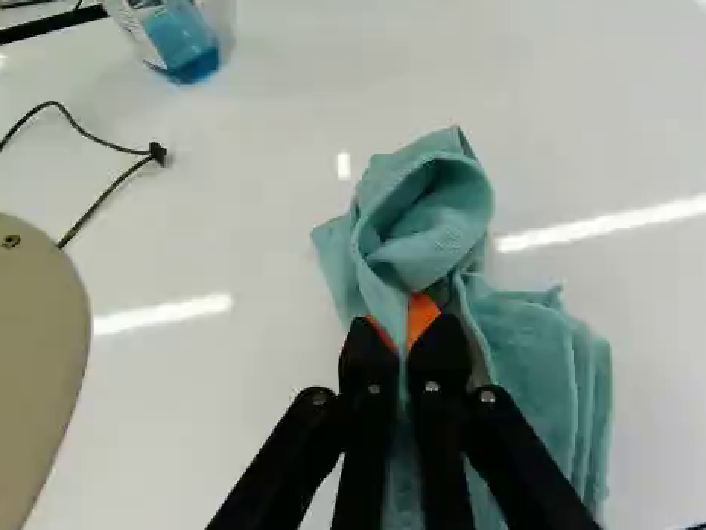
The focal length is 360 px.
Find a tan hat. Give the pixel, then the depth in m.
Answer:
[14,349], 0.263 m

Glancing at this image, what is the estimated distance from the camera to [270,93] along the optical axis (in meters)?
0.353

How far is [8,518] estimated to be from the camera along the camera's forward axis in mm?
223

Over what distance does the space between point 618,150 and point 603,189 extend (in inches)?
1.70

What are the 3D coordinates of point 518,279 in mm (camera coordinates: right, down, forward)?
(109, 9, 228)

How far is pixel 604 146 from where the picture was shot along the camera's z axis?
258 mm

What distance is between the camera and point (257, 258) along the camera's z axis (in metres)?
0.275

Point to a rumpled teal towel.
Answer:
[548, 372]

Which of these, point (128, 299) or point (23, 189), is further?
point (23, 189)

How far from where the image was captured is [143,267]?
290 millimetres

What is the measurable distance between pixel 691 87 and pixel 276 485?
0.408 metres

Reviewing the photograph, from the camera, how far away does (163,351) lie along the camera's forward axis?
0.257 m

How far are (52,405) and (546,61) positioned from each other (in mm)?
459

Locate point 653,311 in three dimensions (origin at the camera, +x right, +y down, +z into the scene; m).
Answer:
(0.184, 0.029, 0.202)

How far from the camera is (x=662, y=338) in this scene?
0.195m

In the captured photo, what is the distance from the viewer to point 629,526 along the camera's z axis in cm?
16.6

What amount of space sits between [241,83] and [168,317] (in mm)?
239

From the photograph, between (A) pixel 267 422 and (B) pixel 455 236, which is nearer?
(B) pixel 455 236

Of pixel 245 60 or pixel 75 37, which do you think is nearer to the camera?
pixel 245 60
